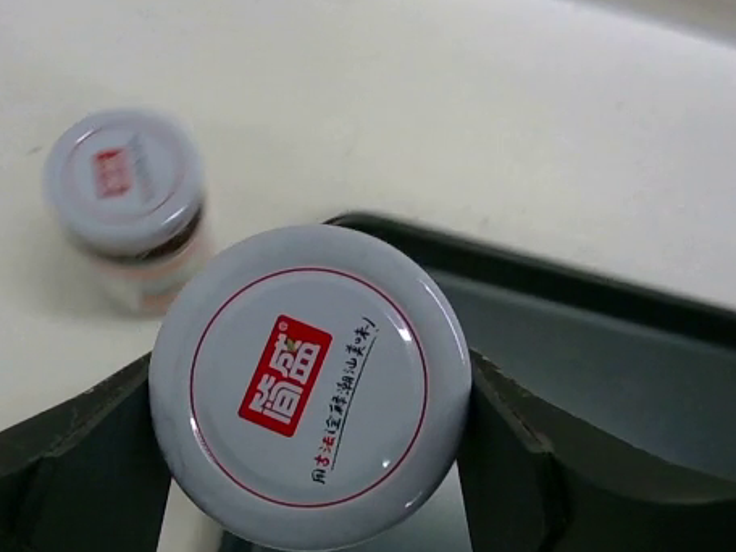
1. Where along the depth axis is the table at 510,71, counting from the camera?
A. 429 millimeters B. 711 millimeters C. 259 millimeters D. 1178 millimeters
A
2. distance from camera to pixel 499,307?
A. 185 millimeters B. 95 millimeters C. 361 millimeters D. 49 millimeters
C
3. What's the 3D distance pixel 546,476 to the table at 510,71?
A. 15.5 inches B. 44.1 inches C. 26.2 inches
A
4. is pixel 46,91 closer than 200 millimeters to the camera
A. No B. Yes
A
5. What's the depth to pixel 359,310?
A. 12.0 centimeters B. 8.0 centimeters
A
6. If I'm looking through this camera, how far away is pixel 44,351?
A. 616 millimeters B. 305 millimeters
B
